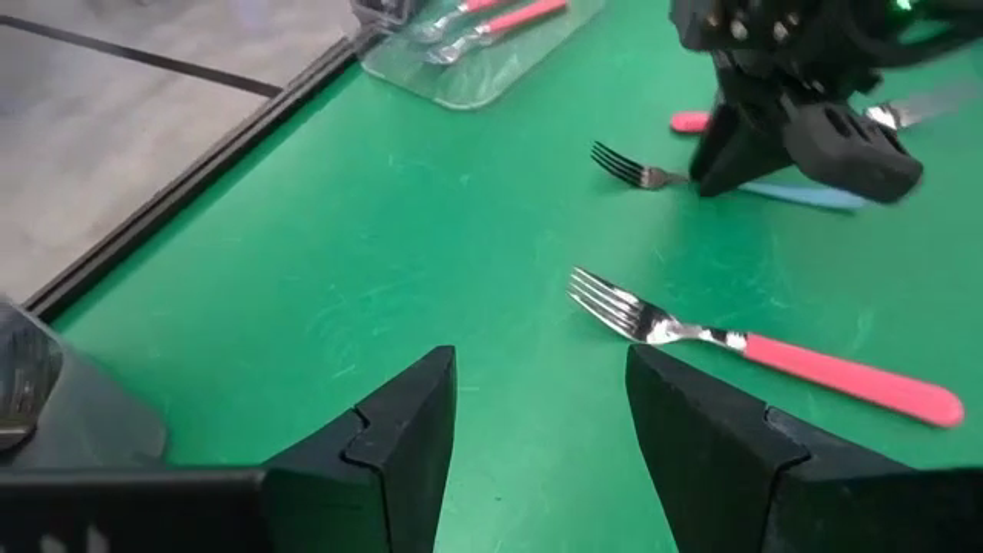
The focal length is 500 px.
where's the pink handle near (916, 398) from the tool tip, lateral vertical and depth
[A] right by 18.6 cm; up by 7.5 cm; forward by 10.2 cm
[B] left by 18.6 cm; up by 7.5 cm; forward by 10.2 cm
[C] right by 18.6 cm; down by 7.5 cm; forward by 10.2 cm
[D] left by 18.6 cm; down by 7.5 cm; forward by 10.2 cm
Answer:
[C] right by 18.6 cm; down by 7.5 cm; forward by 10.2 cm
How far left/right must the TCP travel to sit in line with the pink-handled fork near (636, 320)?
[A] left by 6.7 cm
[B] right by 6.7 cm
Answer:
[B] right by 6.7 cm
If we only count the gripper's forward direction, how far is the pink-handled fork near (636, 320) from the fingertips?
[A] 46.5 cm
[B] 9.0 cm
[C] 26.9 cm
[D] 15.6 cm
Answer:
[D] 15.6 cm
